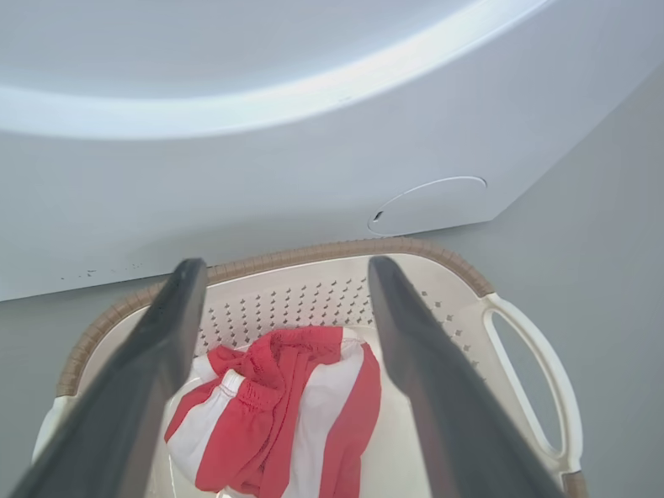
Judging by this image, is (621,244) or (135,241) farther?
(621,244)

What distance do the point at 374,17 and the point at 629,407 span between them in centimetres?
48.5

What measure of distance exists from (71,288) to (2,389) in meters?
0.119

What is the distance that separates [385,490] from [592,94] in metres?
0.365

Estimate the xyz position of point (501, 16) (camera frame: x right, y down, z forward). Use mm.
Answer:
(92, -127, 229)

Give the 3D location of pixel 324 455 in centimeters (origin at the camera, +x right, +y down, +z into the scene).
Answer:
(-0.7, 16.0, 32.0)

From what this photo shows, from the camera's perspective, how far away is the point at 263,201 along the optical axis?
324 mm

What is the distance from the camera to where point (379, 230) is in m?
0.425

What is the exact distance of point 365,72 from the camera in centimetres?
24.9

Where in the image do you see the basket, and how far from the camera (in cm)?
(310,256), 31.1 cm

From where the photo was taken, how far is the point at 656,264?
0.561 m

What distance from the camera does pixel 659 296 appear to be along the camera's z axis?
539 millimetres

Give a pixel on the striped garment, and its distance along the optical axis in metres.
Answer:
[280, 425], 0.323 metres

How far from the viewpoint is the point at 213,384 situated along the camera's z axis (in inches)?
13.53

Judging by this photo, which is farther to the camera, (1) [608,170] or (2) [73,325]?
(1) [608,170]

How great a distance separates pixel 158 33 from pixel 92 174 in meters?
0.102

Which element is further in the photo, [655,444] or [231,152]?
[655,444]

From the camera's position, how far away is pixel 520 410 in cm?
29.1

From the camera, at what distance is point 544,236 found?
1.820ft
